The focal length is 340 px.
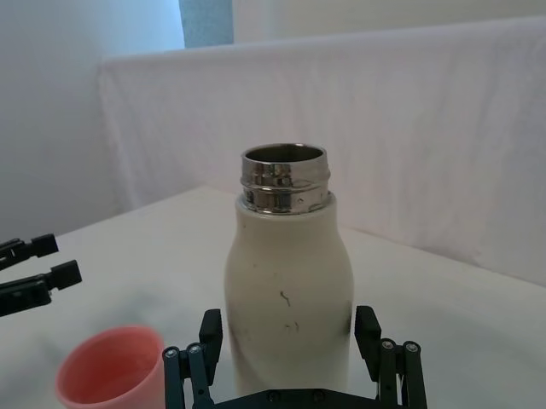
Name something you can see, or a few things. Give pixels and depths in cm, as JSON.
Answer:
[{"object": "thermos", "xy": [289, 289], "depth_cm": 15.0}]

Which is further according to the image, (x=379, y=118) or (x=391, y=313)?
(x=379, y=118)

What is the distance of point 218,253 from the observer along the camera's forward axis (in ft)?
1.706

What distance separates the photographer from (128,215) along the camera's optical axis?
0.673 metres

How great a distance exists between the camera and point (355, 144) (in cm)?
50.8

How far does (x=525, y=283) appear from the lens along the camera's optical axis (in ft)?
1.387

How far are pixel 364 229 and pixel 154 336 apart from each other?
0.391 meters

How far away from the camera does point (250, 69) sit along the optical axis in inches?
22.98

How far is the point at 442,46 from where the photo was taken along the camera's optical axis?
0.392m

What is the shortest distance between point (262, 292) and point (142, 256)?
418 millimetres

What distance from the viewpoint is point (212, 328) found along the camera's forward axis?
0.155m

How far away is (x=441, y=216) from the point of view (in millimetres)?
462

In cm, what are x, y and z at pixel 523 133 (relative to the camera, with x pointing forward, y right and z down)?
(36.7, 27.3, -8.5)

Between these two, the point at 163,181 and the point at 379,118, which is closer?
the point at 379,118

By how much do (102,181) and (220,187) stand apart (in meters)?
0.443

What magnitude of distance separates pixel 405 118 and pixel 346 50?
12.7cm

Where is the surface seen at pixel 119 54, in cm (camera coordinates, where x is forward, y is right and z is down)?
(91.9, -43.3, -42.9)

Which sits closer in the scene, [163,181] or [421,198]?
[421,198]
